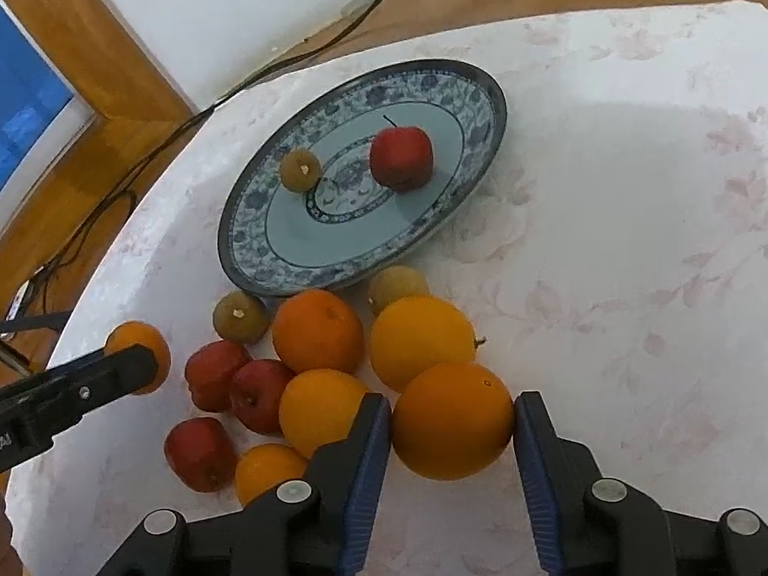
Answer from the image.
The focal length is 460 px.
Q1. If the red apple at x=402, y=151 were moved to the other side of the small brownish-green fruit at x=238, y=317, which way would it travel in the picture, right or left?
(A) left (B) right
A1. (A) left

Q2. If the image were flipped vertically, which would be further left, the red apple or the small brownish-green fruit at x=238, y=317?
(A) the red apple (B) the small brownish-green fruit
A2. (B) the small brownish-green fruit

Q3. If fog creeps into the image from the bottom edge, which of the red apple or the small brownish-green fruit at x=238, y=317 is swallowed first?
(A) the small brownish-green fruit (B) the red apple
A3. (A) the small brownish-green fruit

